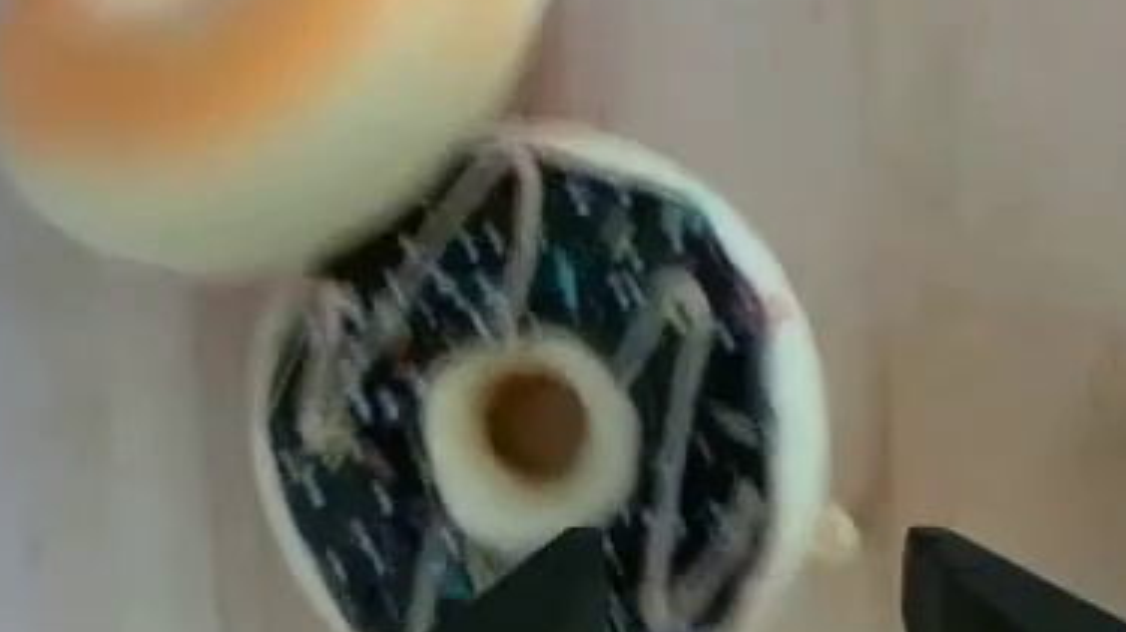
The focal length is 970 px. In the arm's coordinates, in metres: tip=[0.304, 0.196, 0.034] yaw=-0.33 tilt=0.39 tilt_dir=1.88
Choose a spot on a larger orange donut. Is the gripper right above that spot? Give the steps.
Larger orange donut: pixel (271, 43)
Going straight down, the gripper lands at: (793, 553)
Offset right in the image: about -0.054 m
Offset up in the image: about 0.059 m
Image right, in the arm's axes = (cos(yaw), sin(yaw)) = (cos(-0.33), sin(-0.33)) = (0.946, -0.324)
Image up, in the arm's axes = (-sin(yaw), cos(yaw)) = (0.324, 0.946)
Move = offset right * image right + offset up * image up = -0.054 * (0.946, -0.324) + 0.059 * (0.324, 0.946) = (-0.032, 0.073) m
New position = tip + move = (0.304, 0.196) + (-0.032, 0.073) = (0.272, 0.269) m
Length of the move = sqrt((-0.032)^2 + 0.073^2) = 0.080 m
Lined up (within 0.02 m)? 0.080 >= 0.02, so no
